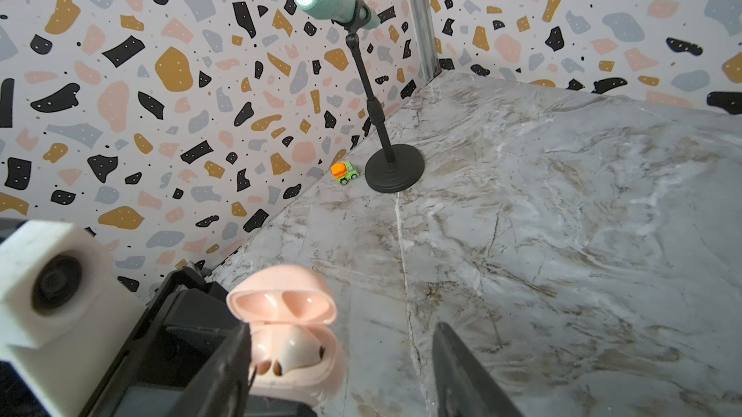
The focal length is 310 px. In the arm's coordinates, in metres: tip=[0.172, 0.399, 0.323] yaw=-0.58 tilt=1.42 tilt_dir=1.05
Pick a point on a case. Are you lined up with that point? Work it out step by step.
Case: at (285, 387)
Spot straight below the gripper: below the picture
Offset right in the picture ≈ -0.029 m
Offset up in the picture ≈ -0.002 m
Picture right, in the arm's axes = (cos(yaw), sin(yaw)) = (cos(-0.58), sin(-0.58)) = (0.836, -0.548)
Picture up, in the arm's axes = (-sin(yaw), cos(yaw)) = (0.548, 0.836)
Move = offset right * picture right + offset up * picture up = -0.029 * (0.836, -0.548) + (-0.002) * (0.548, 0.836) = (-0.025, 0.014) m
Target = tip + move = (0.172, 0.399) + (-0.025, 0.014) = (0.147, 0.413) m
Distance to move = sqrt((-0.025)^2 + 0.014^2) = 0.029 m
Lined up (within 0.02 m)? 0.029 >= 0.02, so no
